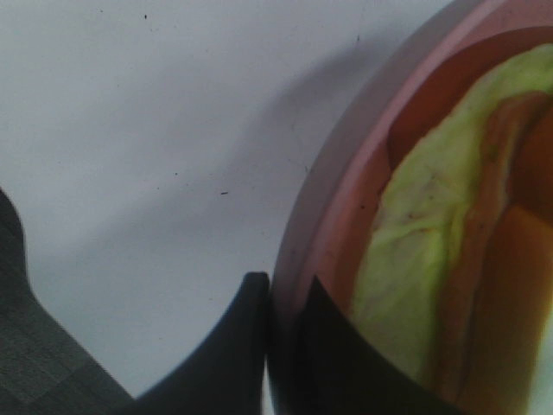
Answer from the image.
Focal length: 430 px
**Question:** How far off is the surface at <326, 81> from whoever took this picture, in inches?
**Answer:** It's 10.1 inches away.

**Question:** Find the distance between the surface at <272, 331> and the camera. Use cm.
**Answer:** Approximately 10.0 centimetres.

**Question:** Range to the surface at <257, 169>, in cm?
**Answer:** Roughly 25.4 centimetres from the viewpoint.

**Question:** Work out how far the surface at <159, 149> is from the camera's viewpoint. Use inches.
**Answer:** 8.9 inches or so.

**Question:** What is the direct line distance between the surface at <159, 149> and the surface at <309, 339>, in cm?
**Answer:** Looks like 16.7 centimetres.

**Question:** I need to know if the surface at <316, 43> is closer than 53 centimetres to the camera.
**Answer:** Yes

